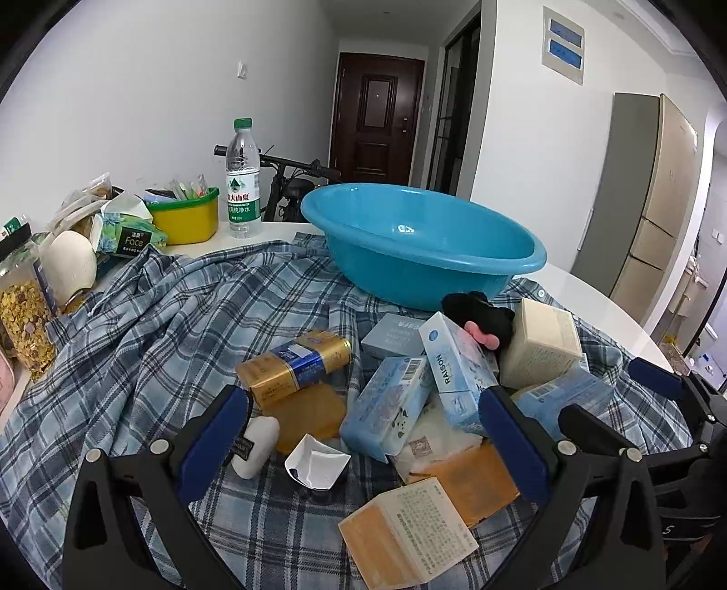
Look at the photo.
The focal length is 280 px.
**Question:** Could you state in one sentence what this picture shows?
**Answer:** The picture shows robotic gripper fingers in front of an assortment of small packages and household objects on a cloth-covered table inside a home.

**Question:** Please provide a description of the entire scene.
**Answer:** A table partly covered with a rumpled plaid cloth holds a cluster of small boxes, packets and other items, with a large blue basin, a water bottle and a yellow container behind them. Dark gripper fingers with blue pads reach in from the bottom and right edges. In the background are white walls, a dark brown door, part of a bicycle and a tall cabinet-like appliance.

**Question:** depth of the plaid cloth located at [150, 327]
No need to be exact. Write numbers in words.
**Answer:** Two hundred eighteen millimetres

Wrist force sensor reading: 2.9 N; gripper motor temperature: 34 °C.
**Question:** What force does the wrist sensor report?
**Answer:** The wrist force sensor reports 2.9 N.

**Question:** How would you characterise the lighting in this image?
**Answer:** Bright, fairly even indoor lighting.

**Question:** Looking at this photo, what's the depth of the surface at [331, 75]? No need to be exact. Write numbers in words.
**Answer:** Two thousand six hundred seventy-eight millimetres

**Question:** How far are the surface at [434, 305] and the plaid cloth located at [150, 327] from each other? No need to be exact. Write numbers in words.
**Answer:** Three hundred six millimetres

